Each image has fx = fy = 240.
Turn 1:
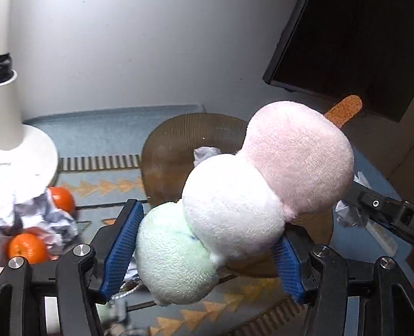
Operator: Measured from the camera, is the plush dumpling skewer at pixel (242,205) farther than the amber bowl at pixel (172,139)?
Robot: no
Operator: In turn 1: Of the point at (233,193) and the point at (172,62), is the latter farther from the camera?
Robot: yes
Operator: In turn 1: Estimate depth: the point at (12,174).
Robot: Around 0.224 meters.
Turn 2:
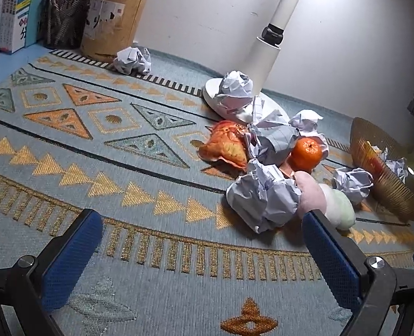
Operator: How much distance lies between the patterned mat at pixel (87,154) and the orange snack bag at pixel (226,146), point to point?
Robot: It's about 0.142 meters.
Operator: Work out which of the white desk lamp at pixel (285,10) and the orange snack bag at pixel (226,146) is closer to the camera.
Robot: The orange snack bag is the nearer one.
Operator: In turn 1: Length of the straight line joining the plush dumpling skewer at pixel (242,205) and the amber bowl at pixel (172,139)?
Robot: 0.254 meters or so.
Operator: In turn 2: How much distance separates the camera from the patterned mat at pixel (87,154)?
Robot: It's roughly 0.198 meters from the lens.
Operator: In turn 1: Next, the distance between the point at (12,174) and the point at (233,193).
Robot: The distance is about 0.283 meters.
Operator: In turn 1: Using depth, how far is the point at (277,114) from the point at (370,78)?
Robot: Straight line: 0.541 meters.
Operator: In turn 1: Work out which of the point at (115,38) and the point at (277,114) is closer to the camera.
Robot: Should be the point at (277,114).
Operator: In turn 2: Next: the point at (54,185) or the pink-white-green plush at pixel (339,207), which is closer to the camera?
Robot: It's the point at (54,185).
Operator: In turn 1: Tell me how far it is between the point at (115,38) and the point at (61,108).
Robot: About 0.142 meters.
